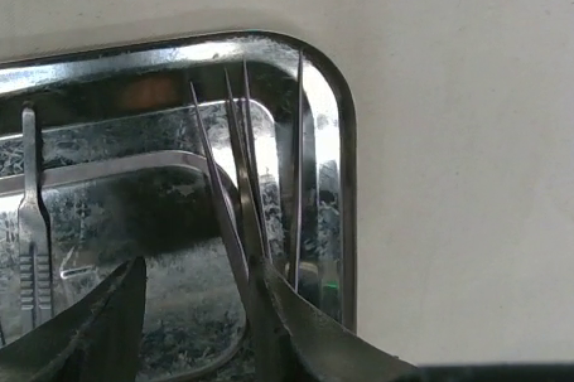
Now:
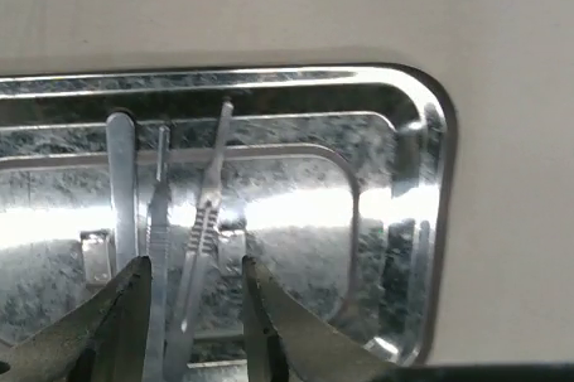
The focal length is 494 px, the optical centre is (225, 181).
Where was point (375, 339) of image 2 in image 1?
hidden
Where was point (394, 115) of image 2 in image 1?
[269, 98]
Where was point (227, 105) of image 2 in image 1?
[28, 114]
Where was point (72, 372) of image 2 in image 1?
on the gripper
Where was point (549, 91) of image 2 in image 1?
[464, 44]
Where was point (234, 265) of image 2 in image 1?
hidden
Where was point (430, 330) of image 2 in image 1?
hidden
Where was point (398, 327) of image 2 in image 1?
hidden
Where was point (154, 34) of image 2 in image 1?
out of view
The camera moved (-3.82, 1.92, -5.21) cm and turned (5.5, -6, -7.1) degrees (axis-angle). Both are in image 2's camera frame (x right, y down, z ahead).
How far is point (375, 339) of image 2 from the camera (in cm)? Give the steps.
Same point in image 1: hidden, so can't triangulate
Estimated depth ≈ 23.5 cm
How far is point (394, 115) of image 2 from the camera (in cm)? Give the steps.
Same point in image 1: (269, 98)
Lens distortion: small
With the camera's turn undone = (269, 98) rotated by (-5.5, 6, 7.1) degrees = (328, 154)
Parallax in x = 328 − 394 = -66 px
Pixels from centre = 328 − 225 = 103 px
Depth = (focal length × move right − pixels from centre × move ahead) / parallax = (494 × (-3.82) − 103 × (-5.21)) / (-66) = (-1887.08 − (-536.63)) / (-66) = -1350.45 / (-66) = 20.5 cm
